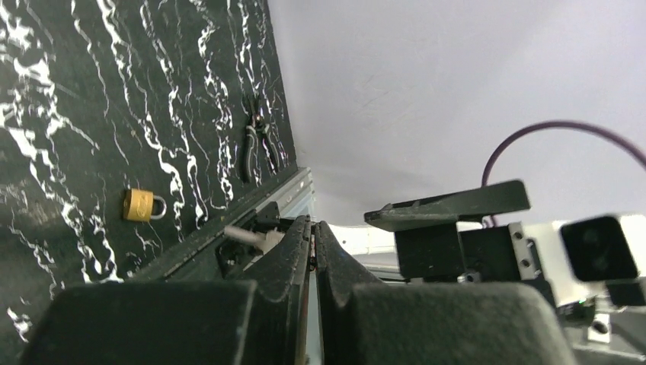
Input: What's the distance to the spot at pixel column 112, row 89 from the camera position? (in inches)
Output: about 15 inches
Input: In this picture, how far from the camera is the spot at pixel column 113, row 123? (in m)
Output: about 0.38 metres
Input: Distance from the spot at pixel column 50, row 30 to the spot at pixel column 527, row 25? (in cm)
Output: about 69 centimetres
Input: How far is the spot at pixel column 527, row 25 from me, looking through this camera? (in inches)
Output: about 23 inches
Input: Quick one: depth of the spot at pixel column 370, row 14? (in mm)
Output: about 665 millimetres
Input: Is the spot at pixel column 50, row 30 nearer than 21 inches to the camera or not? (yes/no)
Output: yes
